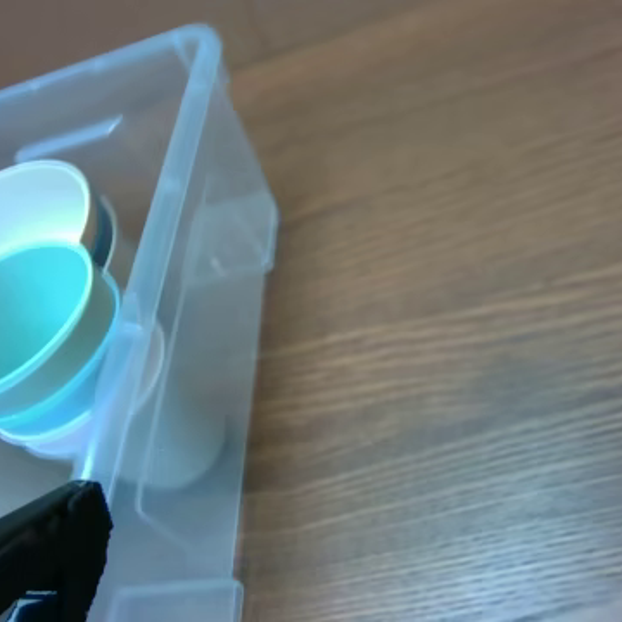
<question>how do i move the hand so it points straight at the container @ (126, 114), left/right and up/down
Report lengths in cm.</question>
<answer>16.8 cm to the left; 3.3 cm up</answer>
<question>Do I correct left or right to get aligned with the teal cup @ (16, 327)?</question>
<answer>Left</answer>
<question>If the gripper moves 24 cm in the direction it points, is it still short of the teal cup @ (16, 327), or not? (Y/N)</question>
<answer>N</answer>
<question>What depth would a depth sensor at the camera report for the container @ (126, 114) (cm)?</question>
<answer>Roughly 38.6 cm</answer>
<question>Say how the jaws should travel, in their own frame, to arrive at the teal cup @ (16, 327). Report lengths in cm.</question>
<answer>15.4 cm to the left; 3.7 cm down; 14.5 cm forward</answer>
